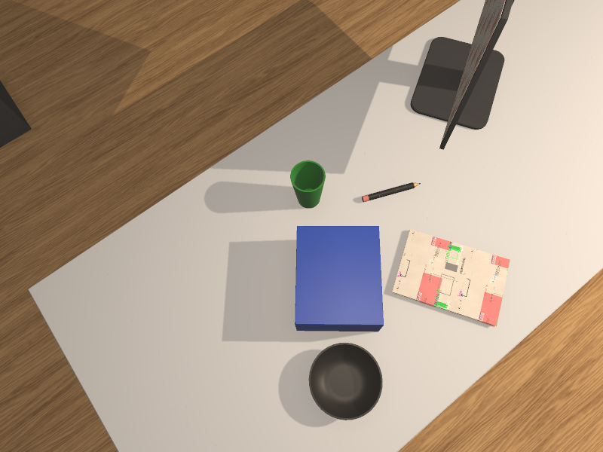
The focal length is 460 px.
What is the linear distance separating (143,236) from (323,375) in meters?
0.451

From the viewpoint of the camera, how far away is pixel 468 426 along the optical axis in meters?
1.431

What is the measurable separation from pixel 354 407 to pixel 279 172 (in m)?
0.486

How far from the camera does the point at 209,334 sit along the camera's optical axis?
0.863 m

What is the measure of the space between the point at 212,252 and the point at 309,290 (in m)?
0.230

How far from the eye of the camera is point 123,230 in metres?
0.944

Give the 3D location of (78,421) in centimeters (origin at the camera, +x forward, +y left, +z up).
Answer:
(147.5, 71.1, -62.5)

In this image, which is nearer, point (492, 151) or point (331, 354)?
point (331, 354)

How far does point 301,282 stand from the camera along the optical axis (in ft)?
2.668

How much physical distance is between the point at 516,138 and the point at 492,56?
212 millimetres

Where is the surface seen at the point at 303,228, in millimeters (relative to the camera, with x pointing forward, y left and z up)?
(849, -3, -5)

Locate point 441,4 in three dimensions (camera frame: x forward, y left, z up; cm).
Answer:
(203.8, -61.7, 97.6)

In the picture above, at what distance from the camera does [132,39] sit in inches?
79.87

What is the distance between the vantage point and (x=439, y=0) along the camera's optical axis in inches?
80.60

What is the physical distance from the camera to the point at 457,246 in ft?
2.942

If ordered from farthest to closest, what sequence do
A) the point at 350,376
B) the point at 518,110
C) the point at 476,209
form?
the point at 518,110
the point at 476,209
the point at 350,376

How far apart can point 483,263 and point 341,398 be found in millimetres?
369

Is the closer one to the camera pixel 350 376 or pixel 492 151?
pixel 350 376

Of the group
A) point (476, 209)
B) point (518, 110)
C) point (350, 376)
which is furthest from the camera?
point (518, 110)

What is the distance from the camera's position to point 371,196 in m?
0.938

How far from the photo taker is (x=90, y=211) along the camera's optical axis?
1.738 m

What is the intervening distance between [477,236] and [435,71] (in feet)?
1.306
